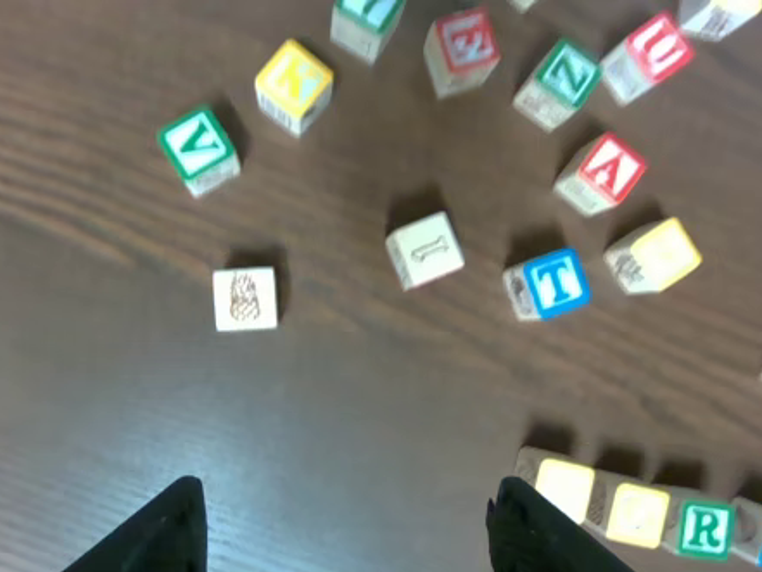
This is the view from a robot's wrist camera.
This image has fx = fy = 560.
| the yellow-topped cube seen at (638,512) fingertip range (centimeters) | 26.7 |
| the plain-topped cube seen at (422,247) lateral position vs fingertips (centimeters; count right as positive) | +4.1 |
| end effector to the plain-topped cube seen at (422,247) axial (centimeters) | 20.4 |
